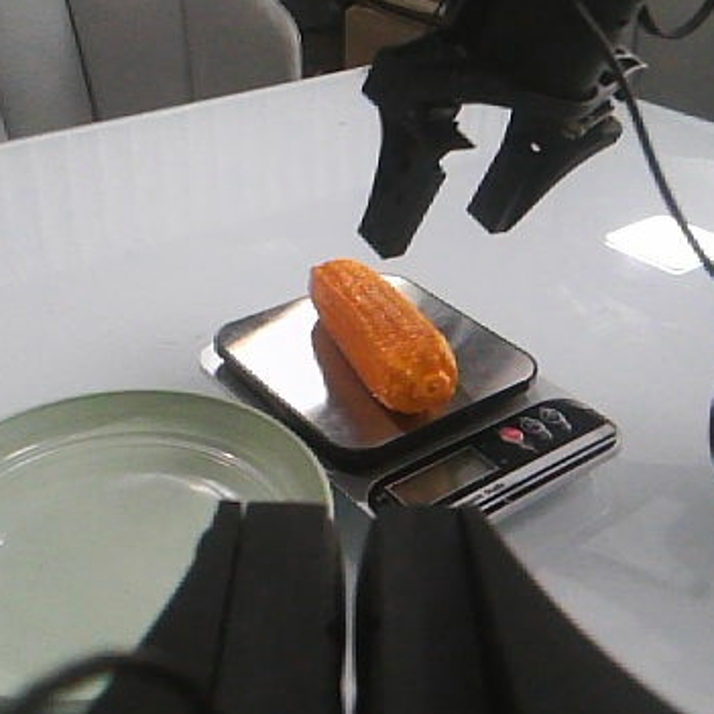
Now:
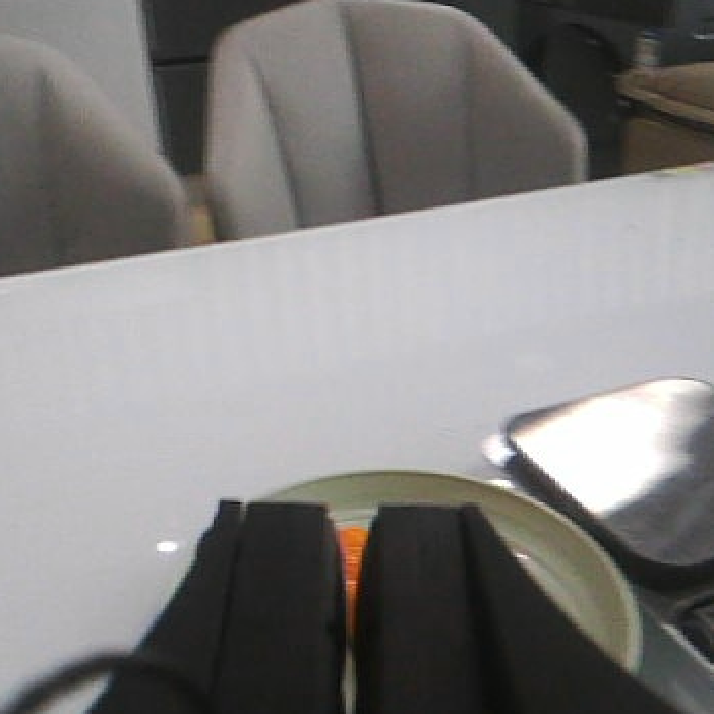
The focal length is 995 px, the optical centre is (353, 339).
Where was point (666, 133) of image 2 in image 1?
[382, 20]
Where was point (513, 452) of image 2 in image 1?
[225, 360]
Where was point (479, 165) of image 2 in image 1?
[196, 62]
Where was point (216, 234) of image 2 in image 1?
out of view
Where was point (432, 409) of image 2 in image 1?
[152, 322]
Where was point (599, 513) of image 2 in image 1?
[303, 411]
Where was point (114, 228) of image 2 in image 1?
out of view
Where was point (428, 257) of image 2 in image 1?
[144, 164]
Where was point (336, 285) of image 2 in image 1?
[49, 199]
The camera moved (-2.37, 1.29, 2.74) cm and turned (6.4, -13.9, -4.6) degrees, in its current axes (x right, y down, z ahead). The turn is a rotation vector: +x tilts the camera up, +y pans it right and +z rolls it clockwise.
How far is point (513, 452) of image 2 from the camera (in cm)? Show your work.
In image 1: (225, 360)
Lens distortion: small
Without the rotation = (225, 360) rotated by (-6.4, 13.9, 4.6) degrees = (462, 472)
Disparity in x = 462 − 513 = -51 px
Pixels from centre = 462 − 353 = 109 px
Depth = (focal length × move right − pixels from centre × move ahead) ÷ disparity = (995 × (-2.37) − 109 × 2.74) ÷ (-51) = (-2358.15 − 298.66) ÷ (-51) = -2656.81 ÷ (-51) = 52.1 cm
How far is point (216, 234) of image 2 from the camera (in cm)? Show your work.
In image 1: out of view, so can't triangulate
Depth by eye ≈ 114.6 cm
